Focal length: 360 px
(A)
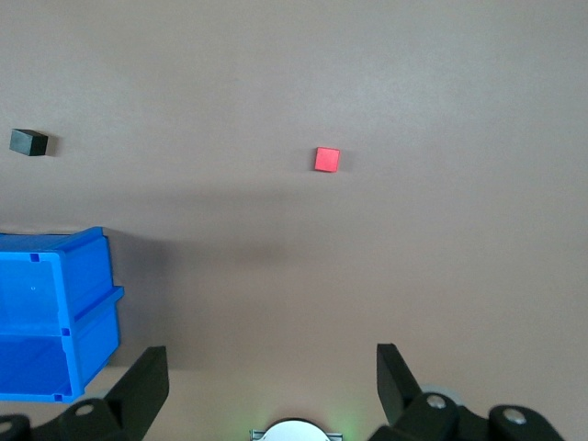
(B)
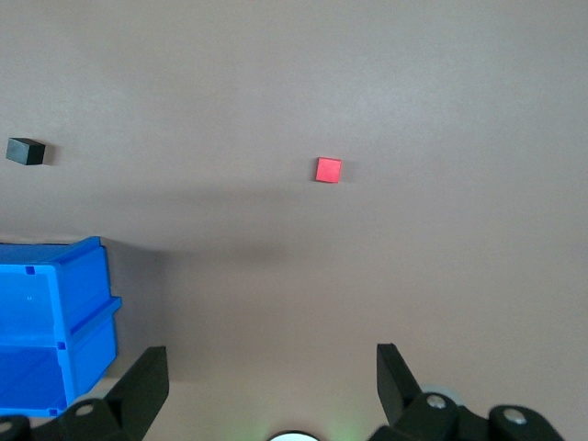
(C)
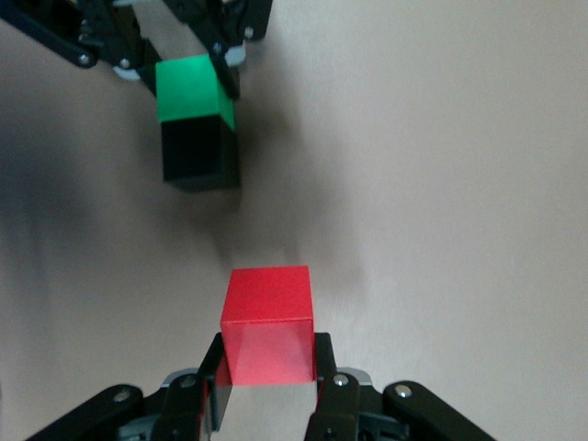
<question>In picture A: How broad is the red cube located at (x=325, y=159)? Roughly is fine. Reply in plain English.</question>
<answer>Around 0.04 meters, I'd say.</answer>
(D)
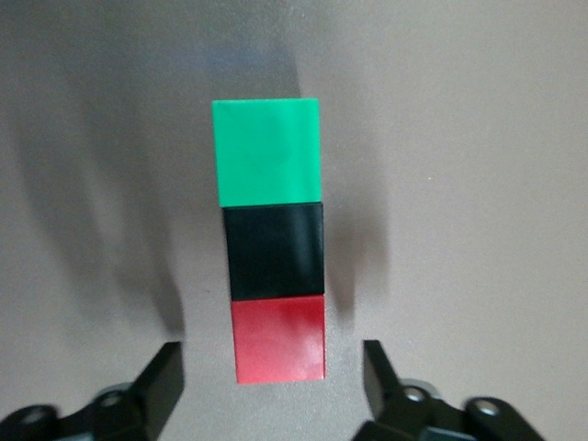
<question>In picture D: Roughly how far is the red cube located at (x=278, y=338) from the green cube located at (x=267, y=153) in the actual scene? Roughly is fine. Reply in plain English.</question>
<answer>About 0.07 meters, straight-line.</answer>
